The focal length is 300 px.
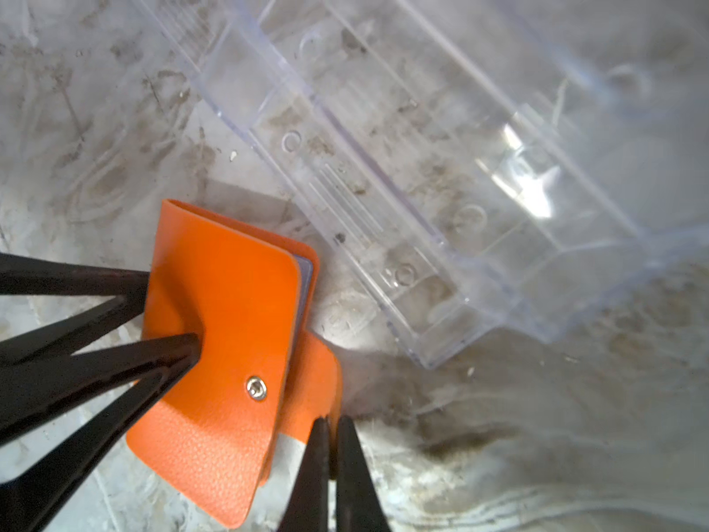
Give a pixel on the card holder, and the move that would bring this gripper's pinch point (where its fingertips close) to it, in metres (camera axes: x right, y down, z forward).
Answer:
(227, 299), offset (-0.039, -0.038, 0.012)

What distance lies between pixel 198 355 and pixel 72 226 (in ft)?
0.359

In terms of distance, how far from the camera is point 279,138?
4.40 inches

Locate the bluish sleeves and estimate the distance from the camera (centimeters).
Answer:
(305, 271), 10.2 centimeters

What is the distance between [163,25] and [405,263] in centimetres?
13.9

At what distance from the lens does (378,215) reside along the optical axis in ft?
0.343

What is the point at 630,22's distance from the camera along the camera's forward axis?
0.083m

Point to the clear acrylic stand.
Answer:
(420,184)

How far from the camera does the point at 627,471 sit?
0.092 m

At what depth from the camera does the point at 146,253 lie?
0.444 feet

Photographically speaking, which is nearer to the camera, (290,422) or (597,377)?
(597,377)

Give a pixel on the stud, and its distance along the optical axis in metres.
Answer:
(255, 389), 0.105 metres

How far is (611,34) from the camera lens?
0.275ft

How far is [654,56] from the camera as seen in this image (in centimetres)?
8.2

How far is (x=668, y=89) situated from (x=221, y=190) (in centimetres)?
14.2

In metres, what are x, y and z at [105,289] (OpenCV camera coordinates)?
(-0.100, 0.009, 0.113)

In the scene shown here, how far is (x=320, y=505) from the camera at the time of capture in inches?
2.44

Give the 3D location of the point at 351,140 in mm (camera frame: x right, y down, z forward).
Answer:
(-2, -41, 104)

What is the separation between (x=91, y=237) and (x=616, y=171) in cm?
21.5
